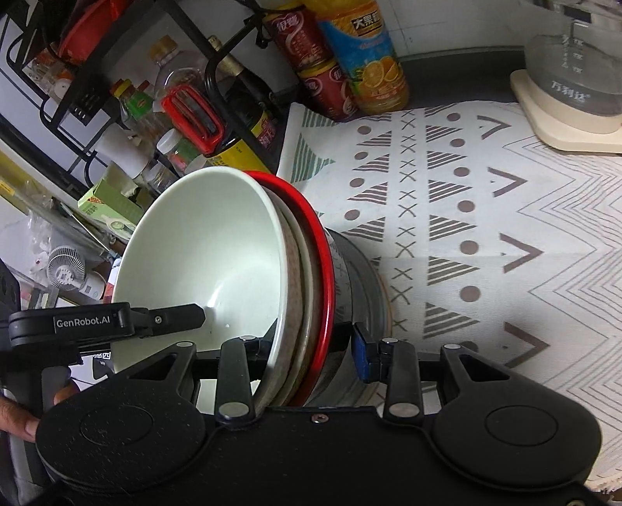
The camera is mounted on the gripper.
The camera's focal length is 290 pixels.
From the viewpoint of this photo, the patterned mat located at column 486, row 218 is 24.6cm away.
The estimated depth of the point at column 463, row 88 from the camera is 31.9cm.
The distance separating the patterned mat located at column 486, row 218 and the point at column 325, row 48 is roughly 30.0cm.
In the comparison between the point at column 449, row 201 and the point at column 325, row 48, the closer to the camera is the point at column 449, row 201.
